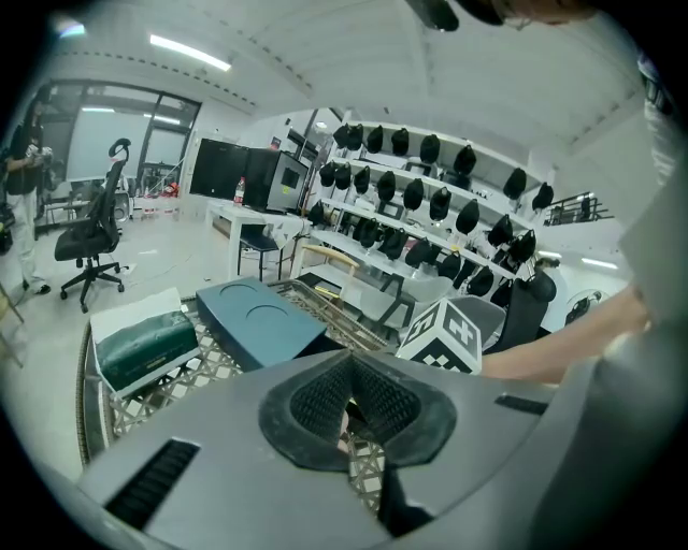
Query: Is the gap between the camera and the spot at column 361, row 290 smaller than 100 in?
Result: Yes
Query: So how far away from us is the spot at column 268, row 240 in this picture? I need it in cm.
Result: 161.7 cm, roughly.
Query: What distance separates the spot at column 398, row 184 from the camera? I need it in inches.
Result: Roughly 53.9 in.
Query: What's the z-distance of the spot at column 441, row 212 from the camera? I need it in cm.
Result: 107.2 cm.
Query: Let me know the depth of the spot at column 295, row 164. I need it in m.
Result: Looks like 1.105 m.
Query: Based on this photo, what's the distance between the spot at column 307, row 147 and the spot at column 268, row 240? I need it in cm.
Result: The distance is about 489.4 cm.
